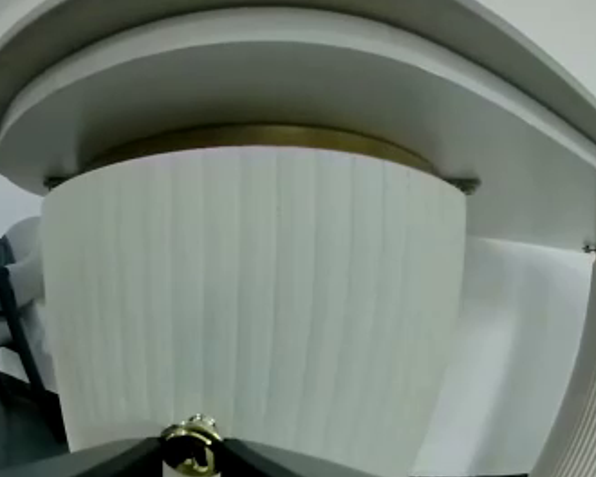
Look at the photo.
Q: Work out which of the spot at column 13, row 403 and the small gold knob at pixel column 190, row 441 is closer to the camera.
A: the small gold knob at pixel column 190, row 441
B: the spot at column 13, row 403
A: A: the small gold knob at pixel column 190, row 441
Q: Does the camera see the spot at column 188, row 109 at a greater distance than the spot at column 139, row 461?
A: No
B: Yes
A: B: Yes
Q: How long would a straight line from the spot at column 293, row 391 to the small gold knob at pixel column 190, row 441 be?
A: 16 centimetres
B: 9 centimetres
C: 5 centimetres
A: C: 5 centimetres
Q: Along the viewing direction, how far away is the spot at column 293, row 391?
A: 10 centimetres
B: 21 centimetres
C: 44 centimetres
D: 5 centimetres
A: A: 10 centimetres
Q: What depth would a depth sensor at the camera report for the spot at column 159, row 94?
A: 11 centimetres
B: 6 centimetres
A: A: 11 centimetres
